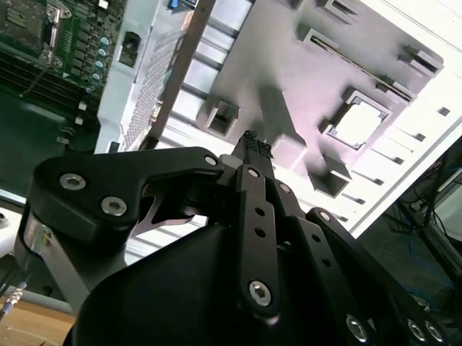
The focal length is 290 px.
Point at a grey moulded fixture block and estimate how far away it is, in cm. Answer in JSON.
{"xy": [427, 65], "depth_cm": 30.1}
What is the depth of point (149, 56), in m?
0.187
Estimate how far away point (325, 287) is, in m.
0.072
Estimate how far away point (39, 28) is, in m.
0.299
